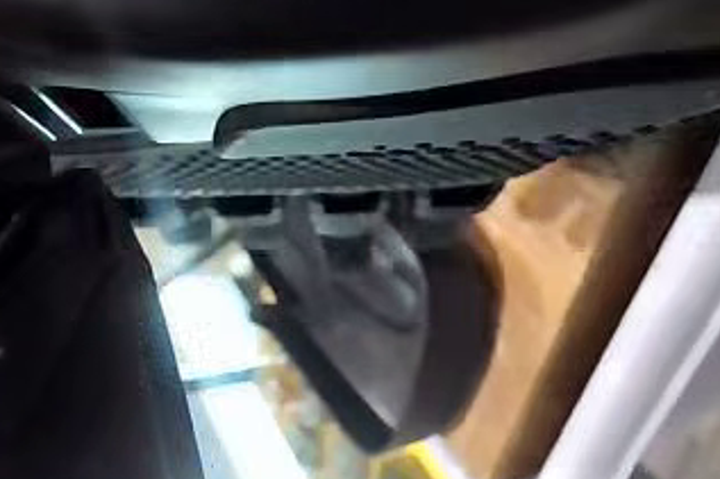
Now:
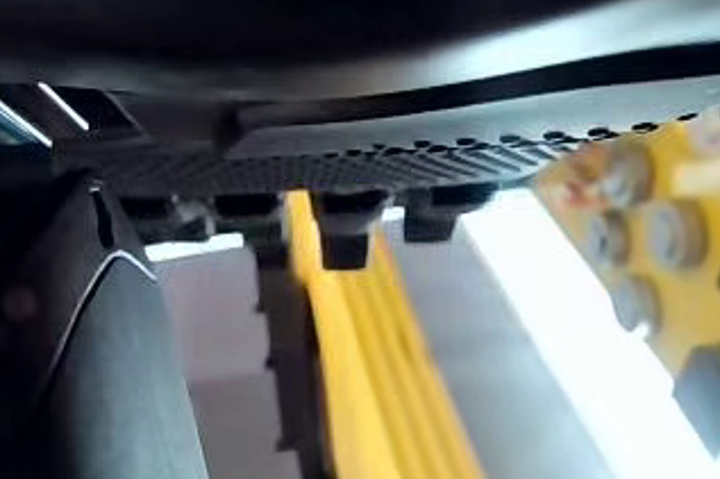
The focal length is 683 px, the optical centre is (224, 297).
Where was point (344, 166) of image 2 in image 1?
on the gripper
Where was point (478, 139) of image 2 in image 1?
on the gripper
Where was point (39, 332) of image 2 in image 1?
on the gripper
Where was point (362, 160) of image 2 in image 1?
on the gripper
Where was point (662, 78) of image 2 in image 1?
on the gripper
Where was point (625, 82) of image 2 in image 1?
on the gripper
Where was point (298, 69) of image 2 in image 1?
on the gripper
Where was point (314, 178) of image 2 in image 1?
on the gripper
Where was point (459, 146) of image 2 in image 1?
on the gripper
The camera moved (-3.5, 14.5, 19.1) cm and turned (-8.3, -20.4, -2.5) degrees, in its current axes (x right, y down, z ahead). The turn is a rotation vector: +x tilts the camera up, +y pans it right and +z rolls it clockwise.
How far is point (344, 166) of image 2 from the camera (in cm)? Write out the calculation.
In image 1: it moves with the camera, so can't triangulate
Depth by eye ≈ 9.0 cm
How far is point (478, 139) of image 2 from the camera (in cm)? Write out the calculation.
In image 1: it moves with the camera, so can't triangulate
Depth by eye ≈ 8.1 cm
